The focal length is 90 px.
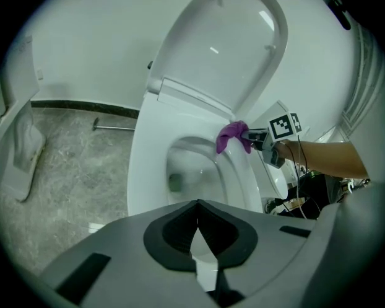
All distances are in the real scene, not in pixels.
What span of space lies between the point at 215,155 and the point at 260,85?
35.4cm

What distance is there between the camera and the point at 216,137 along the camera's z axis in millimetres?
300

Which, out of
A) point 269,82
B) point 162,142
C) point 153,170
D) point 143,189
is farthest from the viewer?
point 269,82

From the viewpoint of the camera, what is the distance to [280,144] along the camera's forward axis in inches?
8.12

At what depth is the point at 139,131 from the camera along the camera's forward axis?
6.87 inches

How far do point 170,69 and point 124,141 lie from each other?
585mm

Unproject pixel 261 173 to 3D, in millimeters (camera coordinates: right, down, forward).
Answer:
(446, 125, 519)

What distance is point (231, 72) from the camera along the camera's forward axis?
263 mm

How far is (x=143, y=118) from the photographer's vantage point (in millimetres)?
191

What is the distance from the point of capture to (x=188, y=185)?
43.3cm

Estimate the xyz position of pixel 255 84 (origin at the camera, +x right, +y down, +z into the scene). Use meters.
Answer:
(0.265, -0.293, 0.294)

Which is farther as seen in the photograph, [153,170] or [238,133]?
[238,133]

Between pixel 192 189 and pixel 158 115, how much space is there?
1.134 ft

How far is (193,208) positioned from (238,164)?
24.9 centimetres

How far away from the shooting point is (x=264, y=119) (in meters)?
0.524

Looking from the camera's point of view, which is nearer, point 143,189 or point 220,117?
point 143,189

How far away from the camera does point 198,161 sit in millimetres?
420
